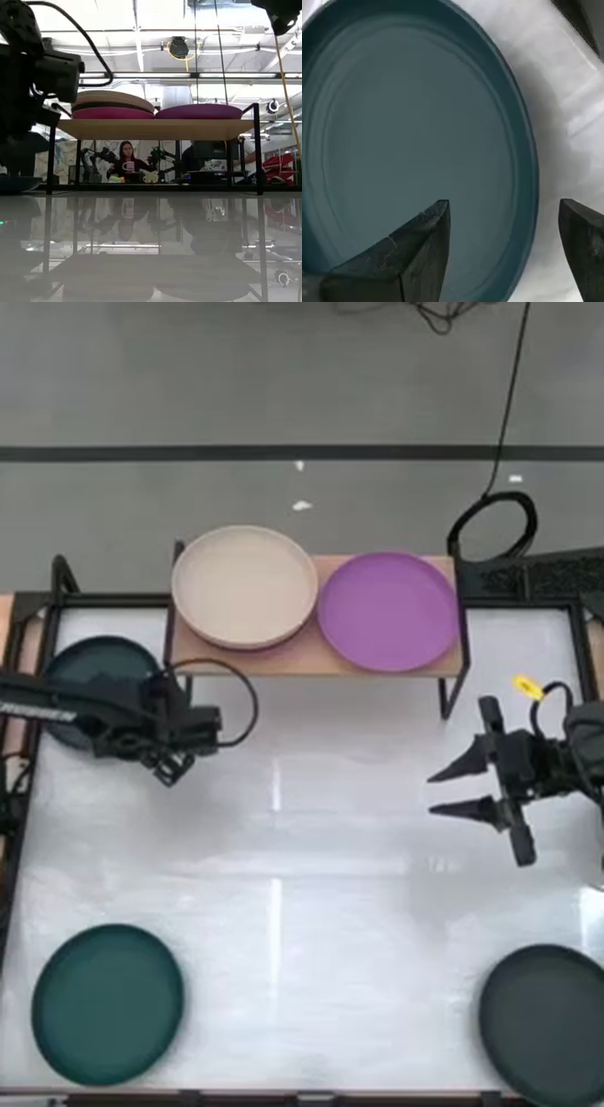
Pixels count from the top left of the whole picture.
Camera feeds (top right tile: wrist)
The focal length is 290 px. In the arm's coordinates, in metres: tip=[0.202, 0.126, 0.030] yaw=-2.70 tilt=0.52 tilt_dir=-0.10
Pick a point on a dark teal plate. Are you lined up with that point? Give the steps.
Dark teal plate: at (391, 134)
Going straight down, the gripper lands at: (528, 200)
Error right in the image ≈ -0.093 m
Error up in the image ≈ 0.031 m
Image right, in the arm's axes = (cos(yaw), sin(yaw)) = (cos(-2.70), sin(-2.70)) = (-0.904, -0.427)
Image up, in the arm's axes = (-sin(yaw), cos(yaw)) = (0.427, -0.904)
Move = error right · image right + error up · image up = -0.093 · (-0.904, -0.427) + 0.031 · (0.427, -0.904) = (0.097, 0.012) m
New position = tip + move = (0.202, 0.126) + (0.097, 0.012) = (0.299, 0.138) m
Length of the move = √(0.097² + 0.012²) = 0.098 m
Lined up (within 0.02 m)? 0.098 ≥ 0.02, so no
